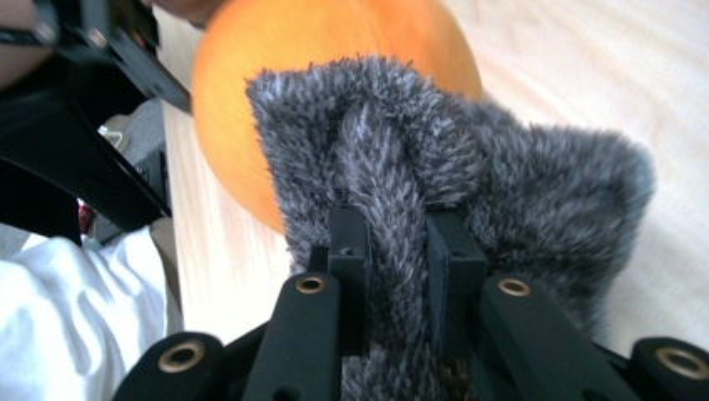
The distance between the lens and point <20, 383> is 242 mm.
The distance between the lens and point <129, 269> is 328 mm.
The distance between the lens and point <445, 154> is 84 mm.
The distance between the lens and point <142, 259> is 336 mm.
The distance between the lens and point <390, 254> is 83 mm.
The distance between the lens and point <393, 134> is 83 mm.
